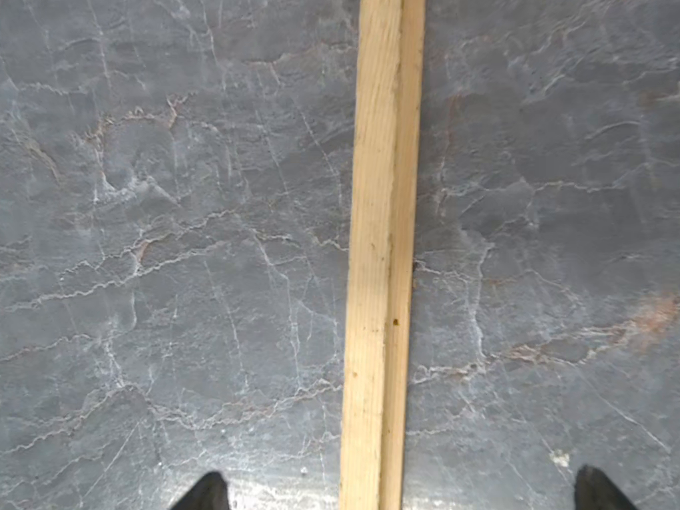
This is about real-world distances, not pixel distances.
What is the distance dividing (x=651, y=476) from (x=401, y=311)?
0.10 m

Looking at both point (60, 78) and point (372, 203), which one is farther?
point (60, 78)

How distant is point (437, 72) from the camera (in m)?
0.16

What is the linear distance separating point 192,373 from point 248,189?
72 mm

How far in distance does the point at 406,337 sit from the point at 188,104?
11.9 centimetres

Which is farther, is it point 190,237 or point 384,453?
point 190,237

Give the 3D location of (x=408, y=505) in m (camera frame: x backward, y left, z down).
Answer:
(-0.172, -0.027, 0.089)

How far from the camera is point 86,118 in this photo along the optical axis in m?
0.20

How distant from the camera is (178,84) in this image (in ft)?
0.61

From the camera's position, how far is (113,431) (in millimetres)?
201

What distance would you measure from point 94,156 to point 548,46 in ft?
0.59

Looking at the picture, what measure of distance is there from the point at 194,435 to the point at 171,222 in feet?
0.26

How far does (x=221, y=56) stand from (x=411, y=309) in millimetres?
117

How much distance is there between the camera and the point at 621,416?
15.1 centimetres

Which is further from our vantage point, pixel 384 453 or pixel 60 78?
pixel 60 78

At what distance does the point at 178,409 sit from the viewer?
19.4 cm

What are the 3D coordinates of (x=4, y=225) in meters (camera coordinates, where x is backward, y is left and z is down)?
(-0.208, 0.136, -0.012)

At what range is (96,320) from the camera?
0.20 metres

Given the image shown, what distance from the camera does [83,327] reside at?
20.2 centimetres

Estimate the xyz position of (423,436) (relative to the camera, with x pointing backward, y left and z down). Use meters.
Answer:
(-0.169, -0.033, 0.064)

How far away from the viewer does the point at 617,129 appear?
14.5 centimetres
